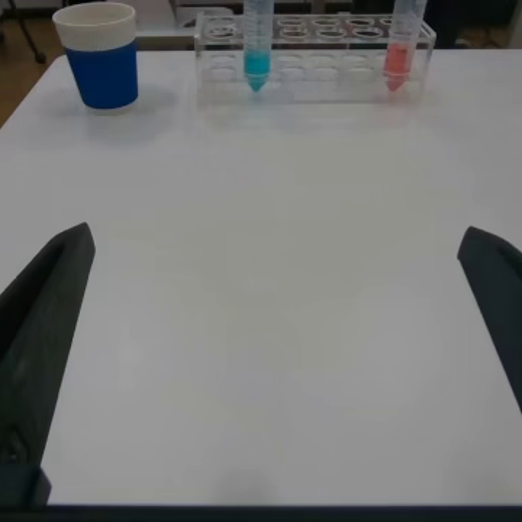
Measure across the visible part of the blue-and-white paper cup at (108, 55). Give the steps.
Real size: about 6.4 cm
Opposite edges: (66, 57), (135, 55)
Size in pixels = sqrt((135 - 66)^2 + (57 - 55)^2) = 69 px
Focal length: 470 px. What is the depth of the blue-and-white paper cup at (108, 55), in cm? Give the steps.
Depth = focal length * real size / size in pixels = 470 * 6.4 / 69 = 43.6 cm
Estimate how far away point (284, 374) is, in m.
0.262
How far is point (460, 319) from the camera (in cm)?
28.9
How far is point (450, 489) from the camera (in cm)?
21.7
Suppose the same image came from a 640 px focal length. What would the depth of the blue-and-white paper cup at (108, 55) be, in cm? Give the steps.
Depth = focal length * real size / size in pixels = 640 * 6.4 / 69 = 59.4 cm
